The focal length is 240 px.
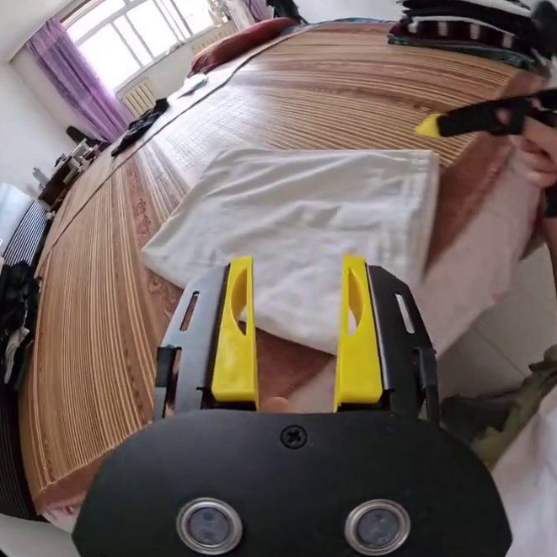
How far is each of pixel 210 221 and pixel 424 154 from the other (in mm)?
390

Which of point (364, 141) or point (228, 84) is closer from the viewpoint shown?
point (364, 141)

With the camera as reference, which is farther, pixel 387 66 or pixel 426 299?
pixel 387 66

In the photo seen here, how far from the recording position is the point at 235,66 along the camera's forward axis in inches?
36.98

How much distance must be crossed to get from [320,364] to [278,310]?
3.28 inches

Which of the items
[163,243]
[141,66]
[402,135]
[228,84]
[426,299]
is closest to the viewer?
[426,299]

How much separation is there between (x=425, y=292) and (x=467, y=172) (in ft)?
0.650

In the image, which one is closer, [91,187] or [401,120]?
[401,120]

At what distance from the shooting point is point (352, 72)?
0.482 metres

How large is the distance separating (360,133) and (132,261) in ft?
1.844

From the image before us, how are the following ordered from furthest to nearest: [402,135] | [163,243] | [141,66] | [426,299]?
[141,66] → [163,243] → [402,135] → [426,299]

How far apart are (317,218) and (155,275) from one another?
32.7 centimetres

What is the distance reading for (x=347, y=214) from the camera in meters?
0.327

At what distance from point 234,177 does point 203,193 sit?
0.078 meters

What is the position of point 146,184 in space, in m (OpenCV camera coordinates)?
(-0.441, -0.300, 0.680)

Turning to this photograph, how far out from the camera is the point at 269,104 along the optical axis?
589 millimetres

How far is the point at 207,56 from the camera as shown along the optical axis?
1167 mm

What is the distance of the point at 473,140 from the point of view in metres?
0.261

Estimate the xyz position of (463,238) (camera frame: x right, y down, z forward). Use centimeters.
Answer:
(22.9, -4.6, 23.7)

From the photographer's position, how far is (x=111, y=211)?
72.6 centimetres

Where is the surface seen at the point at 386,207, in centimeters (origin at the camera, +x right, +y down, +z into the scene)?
(15.1, -9.8, 30.2)

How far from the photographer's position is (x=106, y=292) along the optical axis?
505mm

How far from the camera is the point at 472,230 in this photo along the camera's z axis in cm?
23.4
